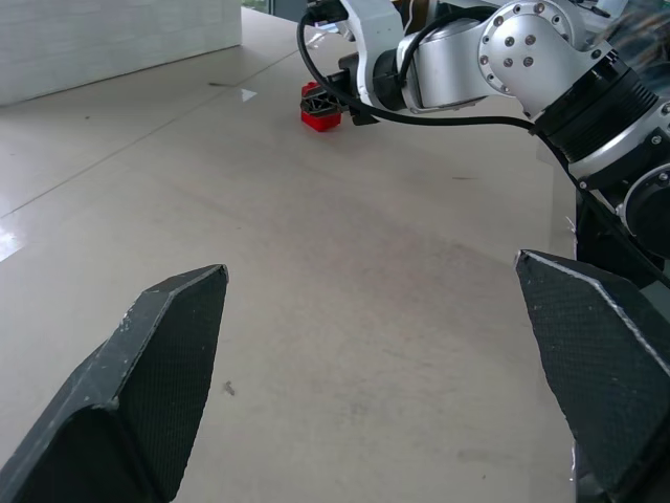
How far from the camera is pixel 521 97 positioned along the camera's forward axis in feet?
0.864

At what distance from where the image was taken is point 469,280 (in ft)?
0.956

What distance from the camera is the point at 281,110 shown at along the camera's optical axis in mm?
444

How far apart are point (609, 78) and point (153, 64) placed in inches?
17.40

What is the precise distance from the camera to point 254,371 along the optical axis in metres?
0.221

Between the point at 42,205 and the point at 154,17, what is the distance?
0.270m

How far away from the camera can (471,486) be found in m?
0.193

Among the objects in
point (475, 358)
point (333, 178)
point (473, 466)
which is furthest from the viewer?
point (333, 178)

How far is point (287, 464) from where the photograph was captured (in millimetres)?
189

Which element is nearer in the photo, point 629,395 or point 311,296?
point 629,395

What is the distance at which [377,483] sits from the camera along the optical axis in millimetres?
189

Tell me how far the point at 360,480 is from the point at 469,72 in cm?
25.1

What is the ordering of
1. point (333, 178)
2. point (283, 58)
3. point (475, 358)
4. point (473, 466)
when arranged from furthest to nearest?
point (283, 58) > point (333, 178) > point (475, 358) > point (473, 466)

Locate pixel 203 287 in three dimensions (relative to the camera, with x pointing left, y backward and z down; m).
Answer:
(0.028, -0.088, 0.008)

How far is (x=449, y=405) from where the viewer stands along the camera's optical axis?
221 millimetres

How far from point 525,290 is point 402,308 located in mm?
170

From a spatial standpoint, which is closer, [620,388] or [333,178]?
[620,388]

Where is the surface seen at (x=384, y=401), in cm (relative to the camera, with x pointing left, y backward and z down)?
(-2.6, -21.8, 7.9)

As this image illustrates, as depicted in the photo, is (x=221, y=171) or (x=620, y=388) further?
(x=221, y=171)

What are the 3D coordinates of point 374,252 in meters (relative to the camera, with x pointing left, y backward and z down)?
(-0.028, -0.301, 0.000)

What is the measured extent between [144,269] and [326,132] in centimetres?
23.6

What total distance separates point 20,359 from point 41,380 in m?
0.019

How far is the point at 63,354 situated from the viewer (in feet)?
0.701
